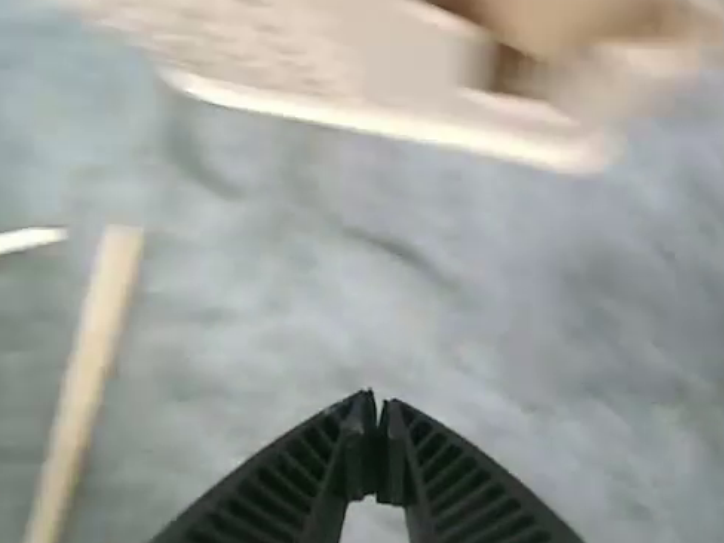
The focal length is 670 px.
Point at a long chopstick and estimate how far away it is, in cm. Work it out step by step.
Position in the image: (80, 382)
Edges: (54, 420), (92, 429)
Size in the image = √((92 - 54)² + (429 - 420)²) = 39 px
True size ≈ 1.3 cm
Depth = focal length · true size / size in the image = 670 · 1.3 / 39 = 22.3 cm
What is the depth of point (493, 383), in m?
0.221
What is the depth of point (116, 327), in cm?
22.6
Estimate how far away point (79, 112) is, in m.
0.222
